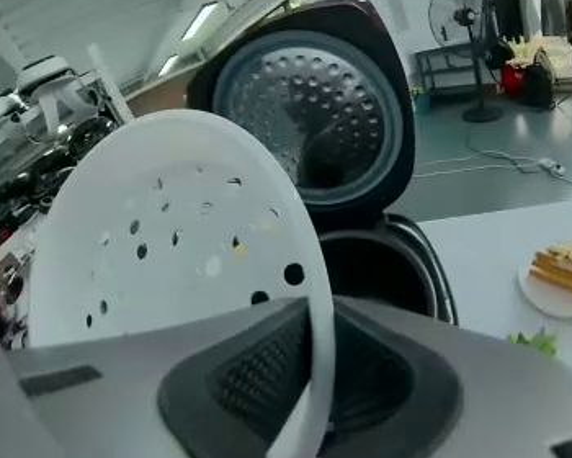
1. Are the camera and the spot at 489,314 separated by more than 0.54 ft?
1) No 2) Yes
2
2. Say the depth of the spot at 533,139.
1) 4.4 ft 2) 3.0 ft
1
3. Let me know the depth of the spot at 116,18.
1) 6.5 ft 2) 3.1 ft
1
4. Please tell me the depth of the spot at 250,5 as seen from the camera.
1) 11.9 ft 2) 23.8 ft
1
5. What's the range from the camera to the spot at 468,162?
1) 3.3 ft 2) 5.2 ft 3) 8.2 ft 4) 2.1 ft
2
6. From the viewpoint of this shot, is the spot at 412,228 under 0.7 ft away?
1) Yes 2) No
2
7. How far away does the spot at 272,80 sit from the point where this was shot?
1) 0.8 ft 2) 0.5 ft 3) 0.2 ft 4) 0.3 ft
1
